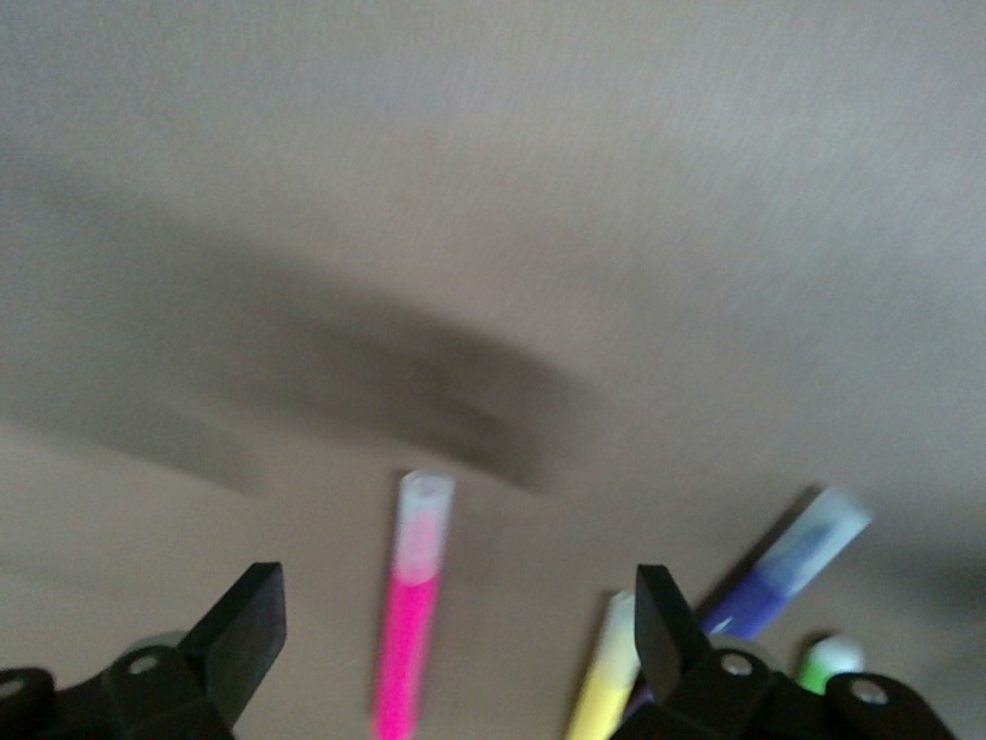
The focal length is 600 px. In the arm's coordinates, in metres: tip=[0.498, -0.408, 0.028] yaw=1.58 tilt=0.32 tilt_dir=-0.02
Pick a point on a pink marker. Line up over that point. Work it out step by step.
Pink marker: pixel (425, 492)
Going straight down, the gripper lands at: (466, 518)
Error right in the picture: about -0.012 m
Error up in the picture: about 0.014 m
Picture right, in the arm's axes = (cos(yaw), sin(yaw)) = (cos(1.58), sin(1.58)) = (-0.009, 1.000)
Picture up, in the arm's axes = (-sin(yaw), cos(yaw)) = (-1.000, -0.009)
Move = error right * picture right + error up * picture up = -0.012 * (-0.009, 1.000) + 0.014 * (-1.000, -0.009) = (-0.014, -0.012) m
Goal = tip + move = (0.498, -0.408) + (-0.014, -0.012) = (0.484, -0.420) m
Length of the move = sqrt((-0.014)^2 + (-0.012)^2) = 0.018 m
Lined up before the move (within 0.02 m)? 0.018 < 0.02, so yes
